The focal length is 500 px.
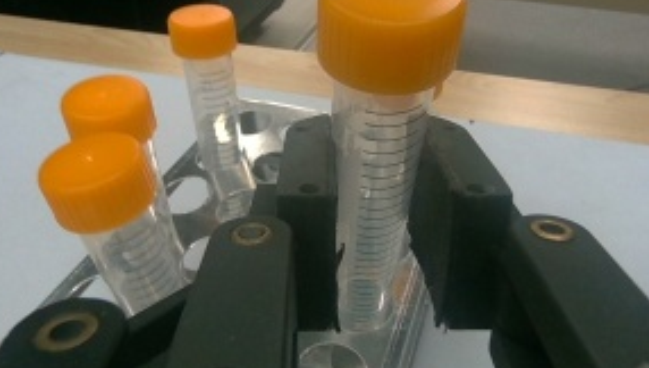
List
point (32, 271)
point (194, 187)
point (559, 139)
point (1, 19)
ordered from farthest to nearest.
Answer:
point (1, 19) → point (559, 139) → point (32, 271) → point (194, 187)

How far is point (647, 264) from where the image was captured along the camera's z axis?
23.5 centimetres

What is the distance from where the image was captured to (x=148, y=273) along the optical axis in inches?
4.37

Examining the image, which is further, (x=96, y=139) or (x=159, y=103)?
(x=159, y=103)

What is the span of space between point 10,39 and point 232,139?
1.451 ft

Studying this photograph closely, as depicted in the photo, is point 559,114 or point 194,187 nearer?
point 194,187

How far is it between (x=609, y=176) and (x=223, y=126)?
230 millimetres

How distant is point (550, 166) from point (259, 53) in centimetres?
27.7

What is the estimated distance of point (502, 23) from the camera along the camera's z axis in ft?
6.546

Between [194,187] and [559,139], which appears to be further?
[559,139]

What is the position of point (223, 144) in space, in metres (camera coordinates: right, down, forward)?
(-0.037, -0.015, 0.181)

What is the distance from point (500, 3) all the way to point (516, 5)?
6.9cm

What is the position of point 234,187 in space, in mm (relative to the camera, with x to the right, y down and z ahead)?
(-32, 1, 179)

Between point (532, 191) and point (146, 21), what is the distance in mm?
1426

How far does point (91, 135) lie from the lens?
0.107 m

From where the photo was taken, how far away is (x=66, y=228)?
10.0 centimetres

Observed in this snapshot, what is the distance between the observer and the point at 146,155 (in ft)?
0.345

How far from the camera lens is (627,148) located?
30.1 cm

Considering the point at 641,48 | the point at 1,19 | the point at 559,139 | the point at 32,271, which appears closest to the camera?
the point at 32,271

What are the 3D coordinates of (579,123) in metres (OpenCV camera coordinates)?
(0.186, -0.044, 0.351)

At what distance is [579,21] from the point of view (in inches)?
78.61

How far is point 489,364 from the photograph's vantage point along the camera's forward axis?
0.203 metres

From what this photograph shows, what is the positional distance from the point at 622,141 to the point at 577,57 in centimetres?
166.4
